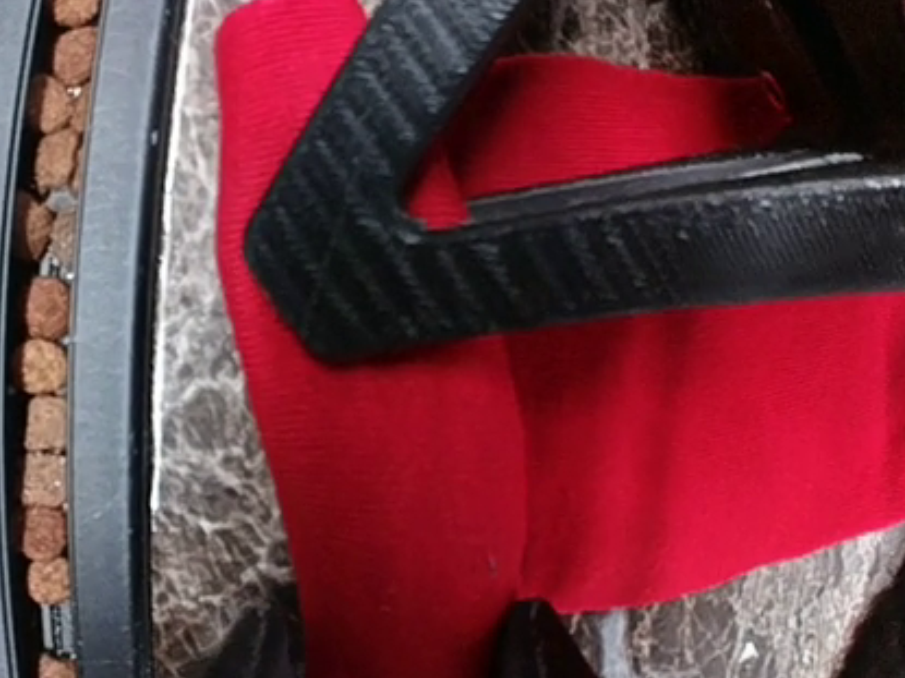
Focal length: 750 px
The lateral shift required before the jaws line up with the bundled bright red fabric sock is 3.3 cm right.
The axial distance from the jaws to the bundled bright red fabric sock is 2.6 cm.
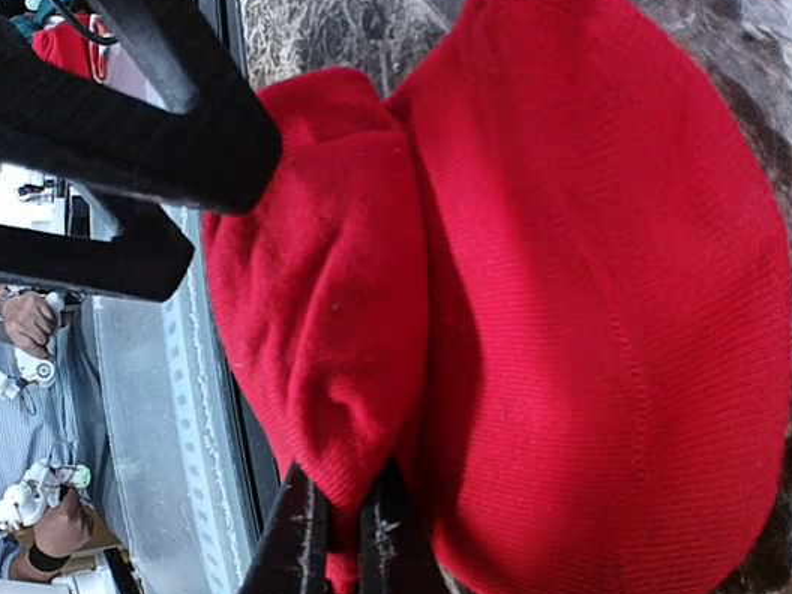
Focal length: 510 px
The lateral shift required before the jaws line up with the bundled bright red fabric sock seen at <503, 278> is 2.0 cm right.
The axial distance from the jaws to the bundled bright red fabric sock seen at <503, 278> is 0.7 cm.
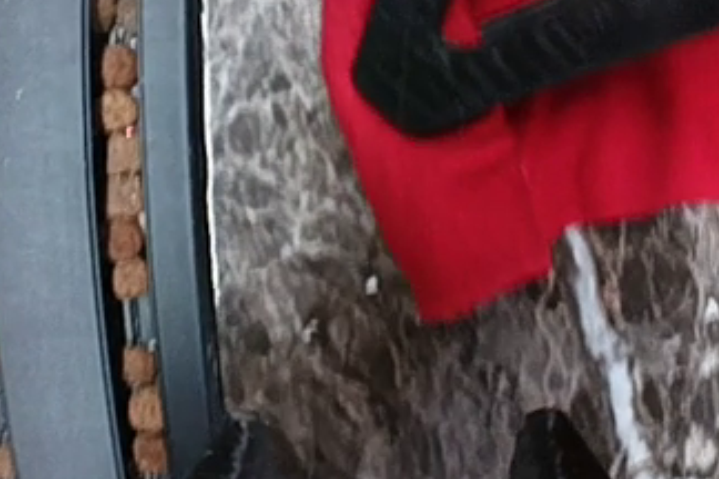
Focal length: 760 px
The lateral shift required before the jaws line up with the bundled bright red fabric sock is 5.2 cm right.
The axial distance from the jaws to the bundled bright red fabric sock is 6.7 cm.
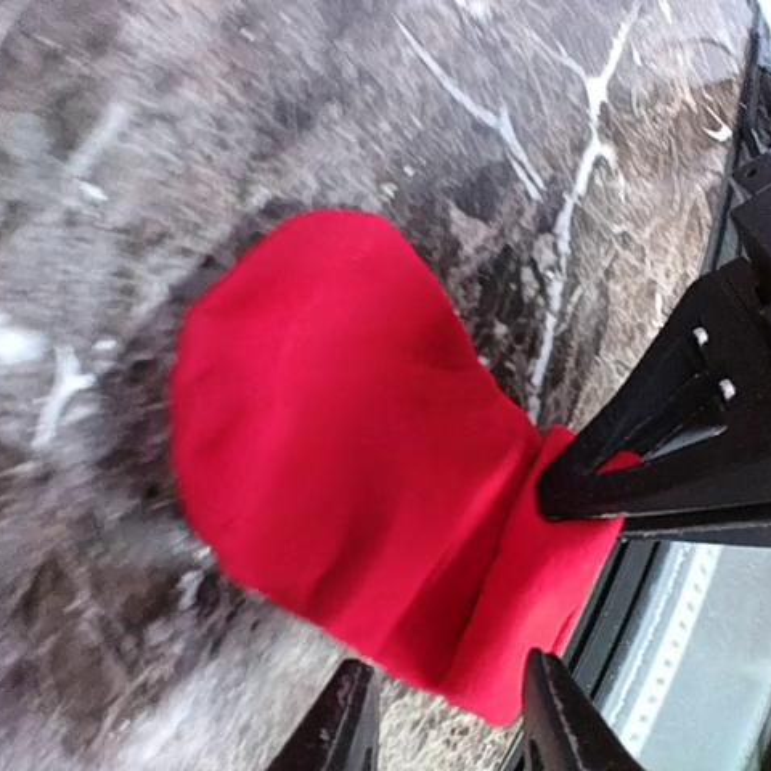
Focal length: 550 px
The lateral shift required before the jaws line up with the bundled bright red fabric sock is 2.0 cm left.
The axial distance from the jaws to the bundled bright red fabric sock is 4.2 cm.
